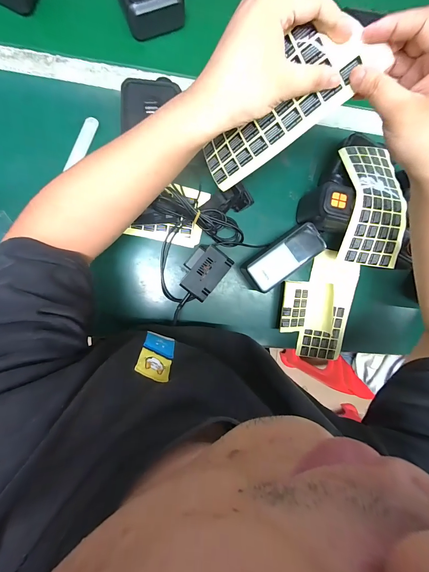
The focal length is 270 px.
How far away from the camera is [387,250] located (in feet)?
1.32

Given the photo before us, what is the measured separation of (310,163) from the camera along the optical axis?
18.27 inches

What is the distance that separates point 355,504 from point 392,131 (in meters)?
0.28

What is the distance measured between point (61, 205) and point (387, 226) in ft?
1.39

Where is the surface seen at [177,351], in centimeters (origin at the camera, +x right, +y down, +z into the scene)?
(-4.6, 8.0, 33.0)

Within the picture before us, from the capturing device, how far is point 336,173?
430 mm

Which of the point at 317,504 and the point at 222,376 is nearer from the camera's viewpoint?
the point at 317,504

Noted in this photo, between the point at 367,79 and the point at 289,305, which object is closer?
the point at 367,79

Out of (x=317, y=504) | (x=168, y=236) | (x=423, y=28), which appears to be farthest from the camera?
(x=168, y=236)

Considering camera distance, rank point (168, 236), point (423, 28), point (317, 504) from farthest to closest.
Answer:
point (168, 236) > point (423, 28) > point (317, 504)

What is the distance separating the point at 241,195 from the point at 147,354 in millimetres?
277

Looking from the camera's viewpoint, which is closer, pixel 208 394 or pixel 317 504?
pixel 317 504

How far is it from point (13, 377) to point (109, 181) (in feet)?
0.61

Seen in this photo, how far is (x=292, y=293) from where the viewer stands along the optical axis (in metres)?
0.45

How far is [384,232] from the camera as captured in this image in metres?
0.39

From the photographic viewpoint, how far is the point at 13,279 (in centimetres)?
23.3

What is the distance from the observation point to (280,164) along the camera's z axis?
1.535ft

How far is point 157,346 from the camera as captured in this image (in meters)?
0.31

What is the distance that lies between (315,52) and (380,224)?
24.5cm

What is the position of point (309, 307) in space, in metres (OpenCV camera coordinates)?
(0.170, 0.039, 0.482)

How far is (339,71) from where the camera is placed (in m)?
0.24

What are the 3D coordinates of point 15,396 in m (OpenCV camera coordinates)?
(-0.128, 0.071, 0.173)

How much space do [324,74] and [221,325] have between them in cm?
35.5
